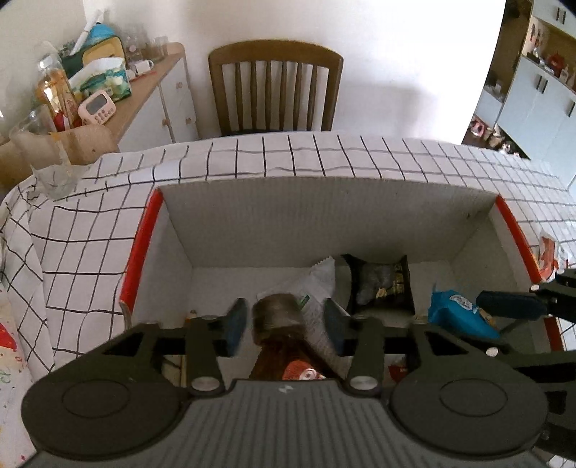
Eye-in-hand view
Q1. I'm wondering how far the surface at x=82, y=89 is from the surface at x=180, y=456. [centimetres] Just the number.
A1. 62.8

Q2. Tell me the distance from the viewpoint to the surface at x=412, y=447. [centimetres] Just the number.
A2. 3.7

Q3. Looking at this photo, what's the depth of the surface at x=202, y=363, in centimetres? Just the number.
A3. 6.6

Q4. Give me the depth of the surface at x=455, y=307. [centimetres] Just the number.
A4. 13.6

Q5. Which has more distance from the camera: the surface at x=427, y=230 or the surface at x=180, y=456?
A5. surface at x=427, y=230

Q6. distance camera the surface at x=82, y=89
[centimetres] Just the number.
A6. 37.0

Q7. How far away from the viewer does the surface at x=318, y=161 sit, in centimetres? Just the number.
A7. 33.8

